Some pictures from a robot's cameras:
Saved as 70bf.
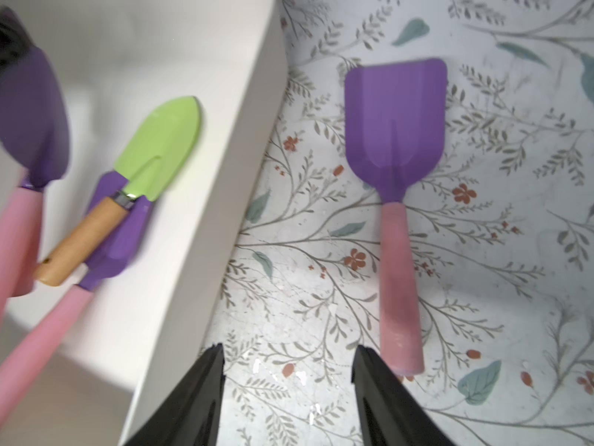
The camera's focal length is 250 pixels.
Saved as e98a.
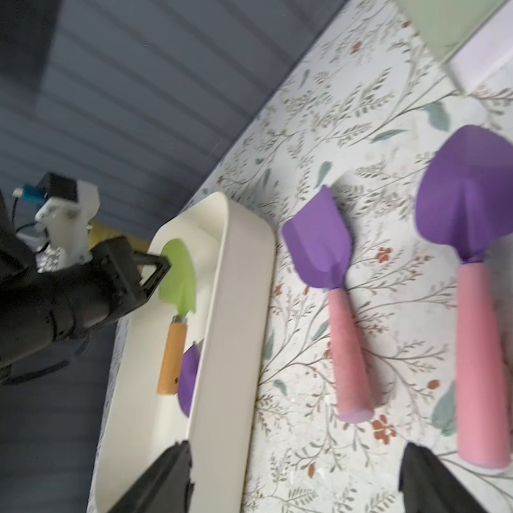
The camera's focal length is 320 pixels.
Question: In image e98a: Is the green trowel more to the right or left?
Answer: left

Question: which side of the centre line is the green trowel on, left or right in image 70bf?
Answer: left

